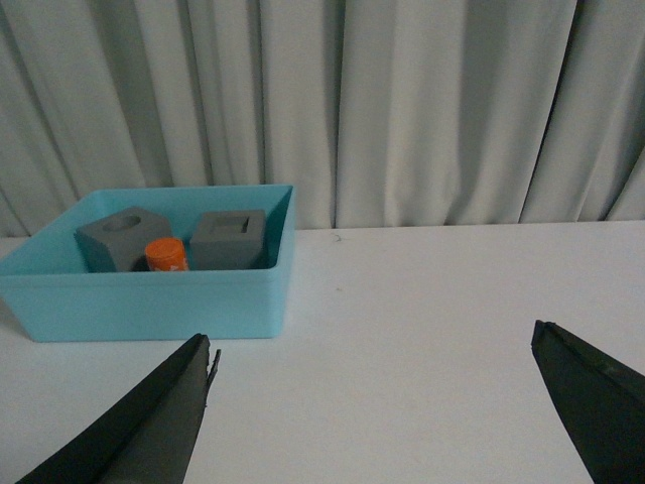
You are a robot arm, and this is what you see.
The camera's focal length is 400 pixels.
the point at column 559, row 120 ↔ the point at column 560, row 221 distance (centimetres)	19
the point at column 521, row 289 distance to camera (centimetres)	54
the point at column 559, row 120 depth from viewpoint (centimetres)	60
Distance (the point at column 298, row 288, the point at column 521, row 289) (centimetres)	30
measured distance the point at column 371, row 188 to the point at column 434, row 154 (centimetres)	11
